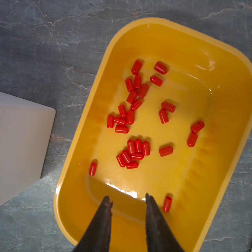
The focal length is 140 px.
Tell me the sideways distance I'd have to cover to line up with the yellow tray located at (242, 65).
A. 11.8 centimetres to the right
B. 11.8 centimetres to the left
A

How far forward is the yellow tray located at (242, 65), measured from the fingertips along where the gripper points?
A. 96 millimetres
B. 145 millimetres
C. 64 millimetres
A

